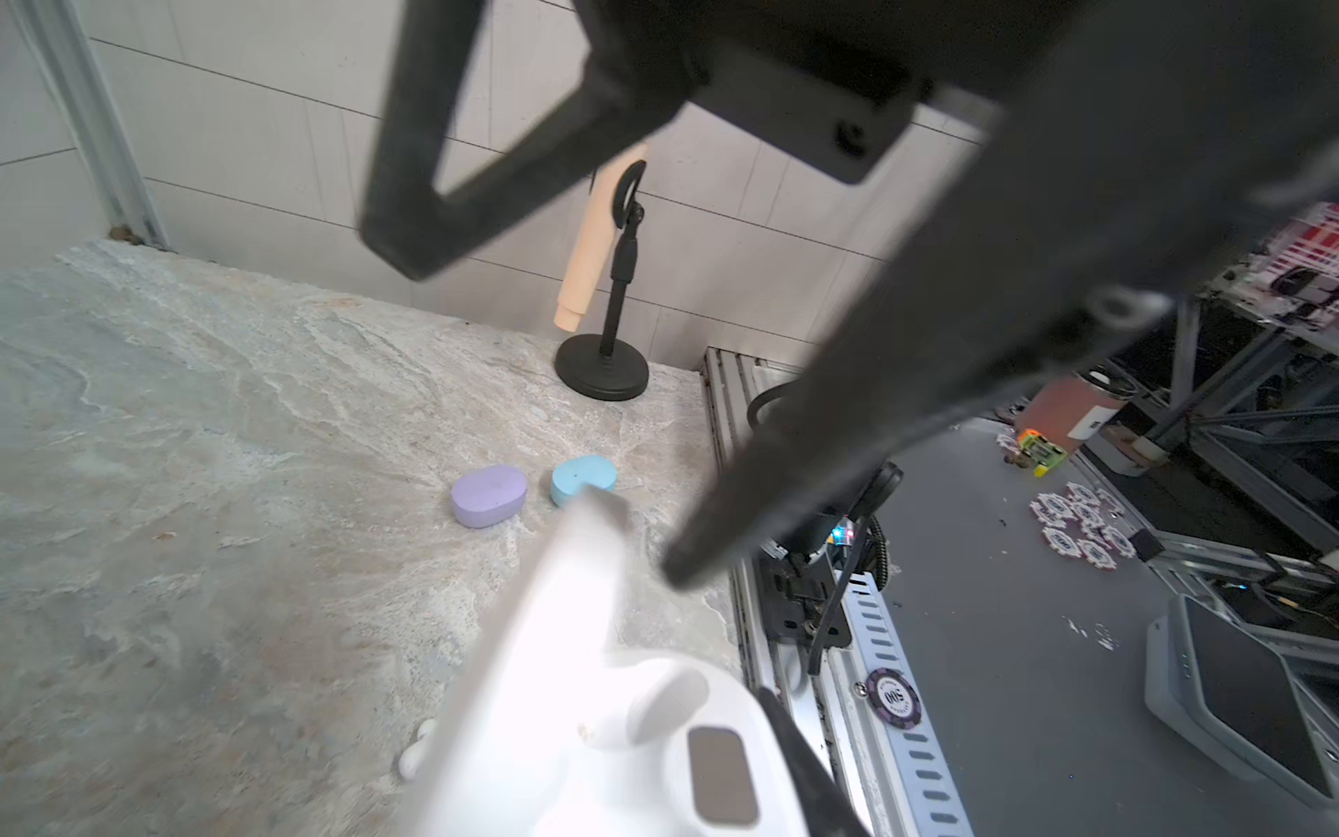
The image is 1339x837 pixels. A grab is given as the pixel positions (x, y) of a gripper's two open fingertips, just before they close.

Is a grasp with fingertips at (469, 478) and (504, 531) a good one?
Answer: Yes

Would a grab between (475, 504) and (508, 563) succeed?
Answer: No

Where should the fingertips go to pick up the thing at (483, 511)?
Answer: [[439, 530], [540, 487]]

